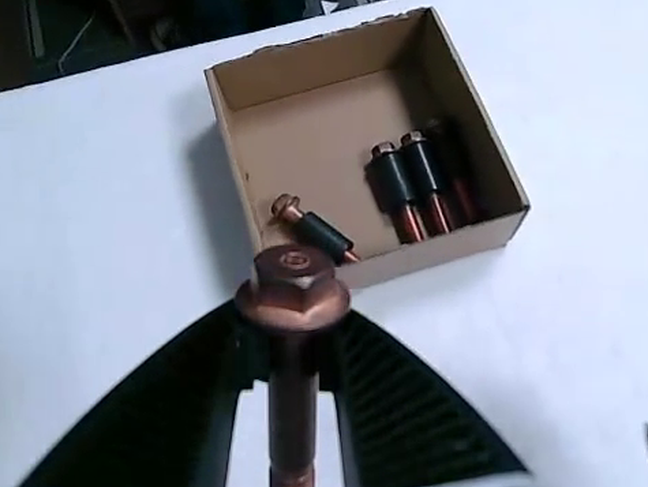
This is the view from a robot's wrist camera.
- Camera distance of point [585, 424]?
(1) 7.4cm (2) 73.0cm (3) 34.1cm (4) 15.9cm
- (3) 34.1cm
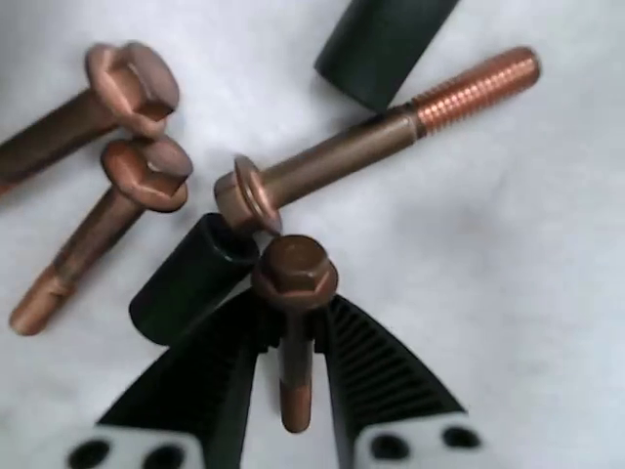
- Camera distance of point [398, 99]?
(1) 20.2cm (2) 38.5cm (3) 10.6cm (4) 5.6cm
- (3) 10.6cm
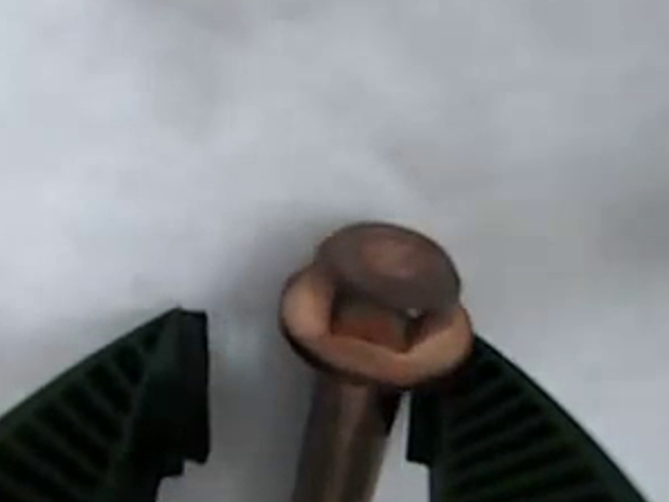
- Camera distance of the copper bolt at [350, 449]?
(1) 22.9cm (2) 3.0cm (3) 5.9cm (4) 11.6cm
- (4) 11.6cm
